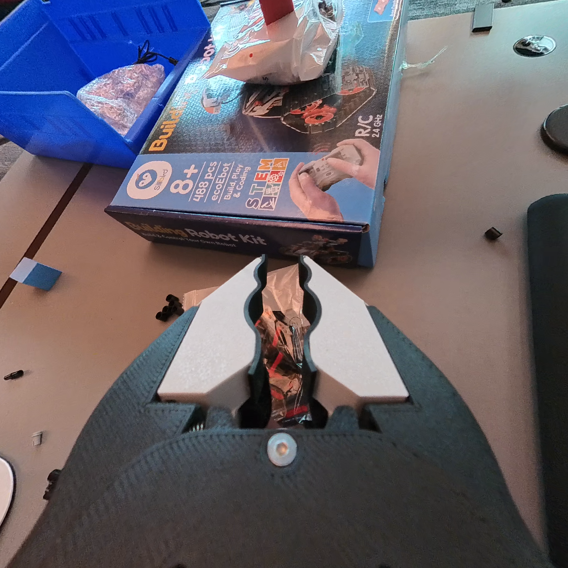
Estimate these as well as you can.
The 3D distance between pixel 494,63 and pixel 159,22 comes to 40.8 cm.
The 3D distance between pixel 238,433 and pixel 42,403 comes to 28.2 cm.
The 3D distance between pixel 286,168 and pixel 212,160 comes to 6.9 cm.
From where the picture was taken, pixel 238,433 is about 5.2 cm away.
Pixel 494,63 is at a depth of 25.0 cm.
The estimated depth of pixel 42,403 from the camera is 21.9 cm.
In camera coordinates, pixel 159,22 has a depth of 31.6 cm.
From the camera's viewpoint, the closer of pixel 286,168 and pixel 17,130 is pixel 286,168.
